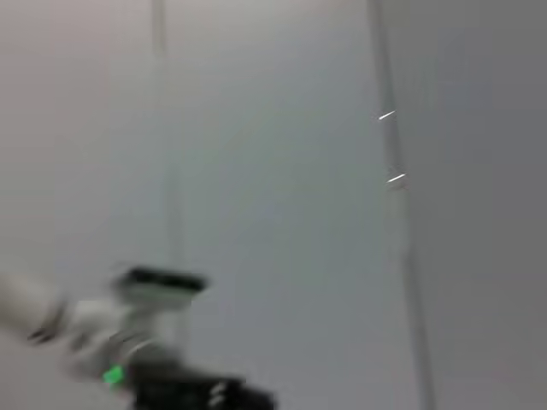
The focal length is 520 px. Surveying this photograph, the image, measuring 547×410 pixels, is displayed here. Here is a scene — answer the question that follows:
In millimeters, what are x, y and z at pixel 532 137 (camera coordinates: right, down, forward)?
(338, -92, 700)

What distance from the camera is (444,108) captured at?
838mm

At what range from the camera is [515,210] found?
0.73m

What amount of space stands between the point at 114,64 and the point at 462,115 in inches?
21.84

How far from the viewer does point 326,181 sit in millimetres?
932

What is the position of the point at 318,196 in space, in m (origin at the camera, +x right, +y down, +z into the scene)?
(0.070, -0.018, 0.923)

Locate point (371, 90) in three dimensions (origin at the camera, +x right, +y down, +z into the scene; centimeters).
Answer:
(17.4, -21.8, 97.9)

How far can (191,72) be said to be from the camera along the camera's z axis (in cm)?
87.5

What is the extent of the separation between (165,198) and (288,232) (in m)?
0.22

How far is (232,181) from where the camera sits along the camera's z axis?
875mm

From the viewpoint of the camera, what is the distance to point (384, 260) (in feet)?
3.09

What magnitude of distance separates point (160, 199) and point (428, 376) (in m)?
0.55

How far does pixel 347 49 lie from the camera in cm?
97.3

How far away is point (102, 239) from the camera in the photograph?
2.607 feet

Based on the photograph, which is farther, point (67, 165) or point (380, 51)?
point (380, 51)

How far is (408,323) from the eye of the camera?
0.94m

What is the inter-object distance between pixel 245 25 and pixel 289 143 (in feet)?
0.73

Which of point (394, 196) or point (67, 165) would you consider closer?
point (67, 165)

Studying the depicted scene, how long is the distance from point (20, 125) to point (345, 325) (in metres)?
0.61

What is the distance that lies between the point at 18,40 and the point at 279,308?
0.58m
